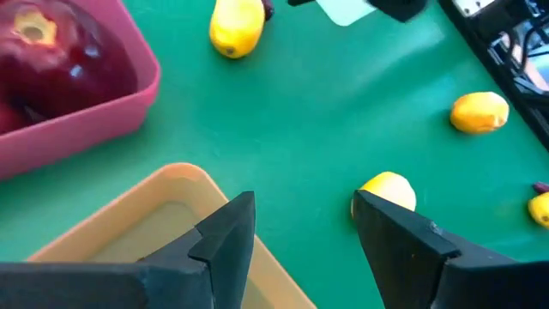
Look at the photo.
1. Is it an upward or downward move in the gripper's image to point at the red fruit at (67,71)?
up
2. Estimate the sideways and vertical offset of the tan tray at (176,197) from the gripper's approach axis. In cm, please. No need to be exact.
left by 9 cm; down by 5 cm
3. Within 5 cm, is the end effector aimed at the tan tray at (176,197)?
no
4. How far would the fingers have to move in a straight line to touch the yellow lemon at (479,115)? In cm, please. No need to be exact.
roughly 36 cm
